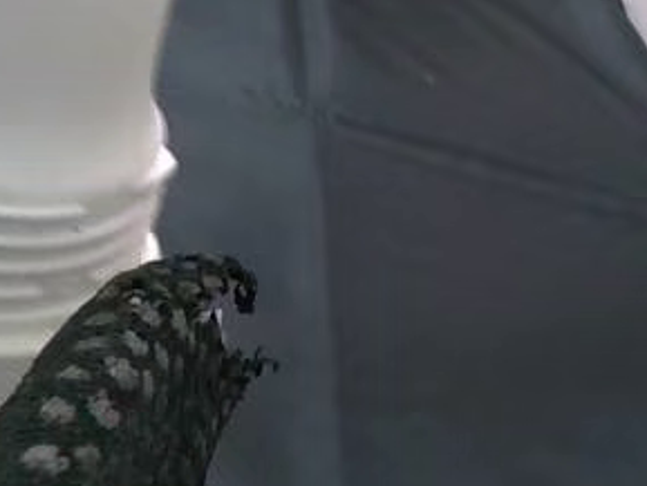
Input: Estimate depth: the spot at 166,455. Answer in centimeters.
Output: Roughly 7.7 centimeters.
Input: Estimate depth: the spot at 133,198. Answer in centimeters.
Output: Roughly 18.2 centimeters.
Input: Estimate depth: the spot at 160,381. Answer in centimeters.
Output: Roughly 8.0 centimeters.
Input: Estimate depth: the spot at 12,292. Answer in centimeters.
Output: Roughly 17.7 centimeters.
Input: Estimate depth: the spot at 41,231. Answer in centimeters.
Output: Roughly 17.1 centimeters.
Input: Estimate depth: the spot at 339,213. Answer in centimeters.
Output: Roughly 35.6 centimeters.
